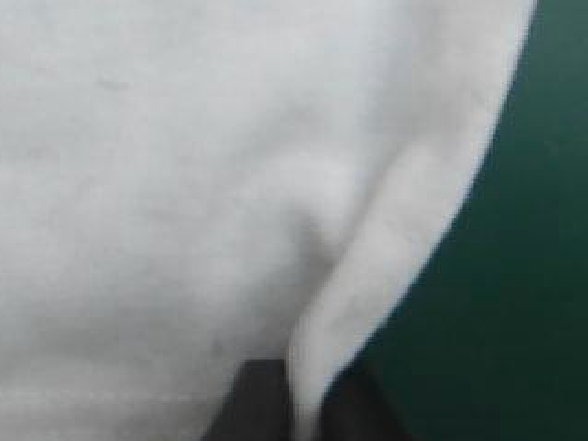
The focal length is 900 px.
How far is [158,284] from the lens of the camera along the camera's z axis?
0.11 metres

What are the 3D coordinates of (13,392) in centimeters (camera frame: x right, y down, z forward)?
(-3.7, 2.3, 12.1)

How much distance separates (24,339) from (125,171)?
27 millimetres

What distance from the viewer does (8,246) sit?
110 mm

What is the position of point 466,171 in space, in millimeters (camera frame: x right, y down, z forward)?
(20, -6, 102)

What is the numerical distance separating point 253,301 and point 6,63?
0.132 feet

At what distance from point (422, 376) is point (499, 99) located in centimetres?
3.8

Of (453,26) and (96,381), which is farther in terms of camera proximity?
(96,381)

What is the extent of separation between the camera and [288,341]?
0.12 meters

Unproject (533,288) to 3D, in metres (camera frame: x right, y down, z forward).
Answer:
(0.029, 0.008, 0.110)

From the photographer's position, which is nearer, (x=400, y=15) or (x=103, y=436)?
(x=400, y=15)

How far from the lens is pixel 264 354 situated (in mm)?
116

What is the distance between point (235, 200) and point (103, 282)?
20 mm

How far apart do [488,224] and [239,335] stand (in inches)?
1.33

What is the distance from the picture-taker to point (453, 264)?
0.11 m

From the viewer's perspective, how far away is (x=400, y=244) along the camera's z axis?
0.10 meters

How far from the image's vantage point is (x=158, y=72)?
0.10 meters

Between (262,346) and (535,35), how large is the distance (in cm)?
5.0

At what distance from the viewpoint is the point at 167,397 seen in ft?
0.39

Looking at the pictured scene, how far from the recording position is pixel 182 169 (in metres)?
0.10
